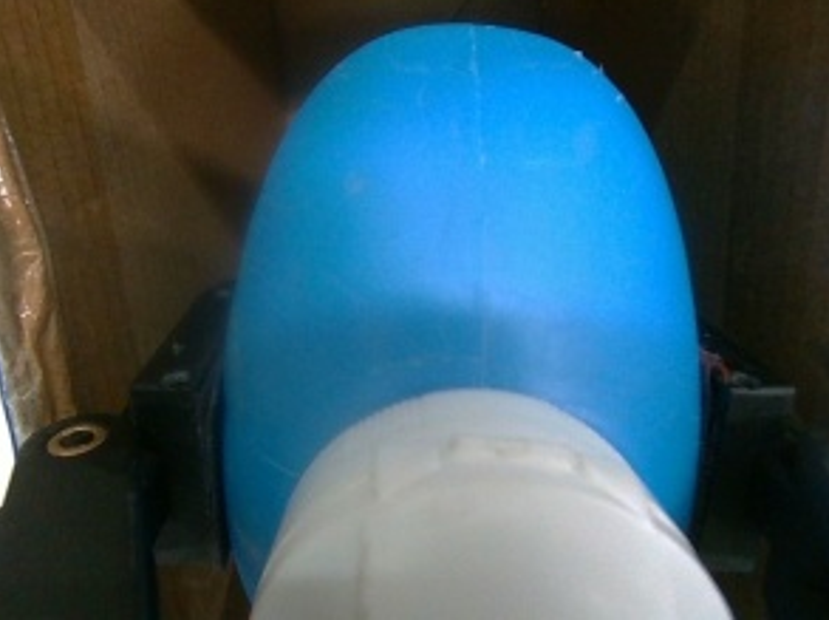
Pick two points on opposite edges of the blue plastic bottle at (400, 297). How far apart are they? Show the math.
Physical size ≈ 5.9 cm
Edge pixels: (232, 322), (682, 257)
Size in pixels = √((682 − 232)² + (322 − 257)²) = 455 px
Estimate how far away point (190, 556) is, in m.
0.077
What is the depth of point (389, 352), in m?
0.070
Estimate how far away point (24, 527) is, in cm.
5.7
